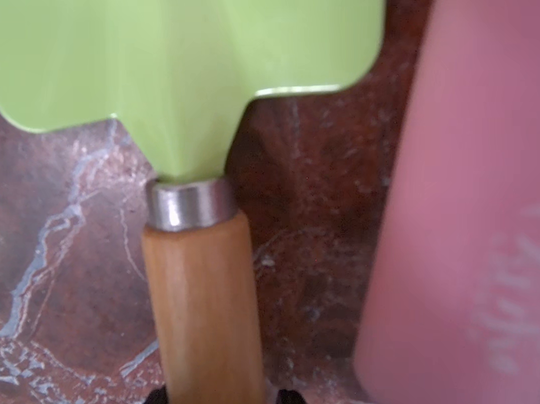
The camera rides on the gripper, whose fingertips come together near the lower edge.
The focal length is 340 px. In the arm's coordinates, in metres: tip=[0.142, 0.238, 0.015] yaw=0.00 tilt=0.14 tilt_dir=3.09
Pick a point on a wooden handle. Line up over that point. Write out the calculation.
Wooden handle: at (201, 260)
Going straight down, the gripper lands at: (224, 403)
Gap right in the image ~ -0.003 m
Gap up in the image ~ 0.051 m
Image right, in the arm's axes = (cos(yaw), sin(yaw)) = (cos(0.00), sin(0.00)) = (1.000, 0.000)
Image up, in the arm's axes = (-sin(yaw), cos(yaw)) = (0.000, 1.000)
Move = gap right * image right + gap up * image up = -0.003 * (1.000, 0.000) + 0.051 * (0.000, 1.000) = (-0.003, 0.051) m
Target = tip + move = (0.142, 0.238) + (-0.003, 0.051) = (0.139, 0.289) m
Distance to move = sqrt((-0.003)**2 + 0.051**2) = 0.051 m
Lined up to begin with (within 0.02 m)? 0.051 >= 0.02, so no
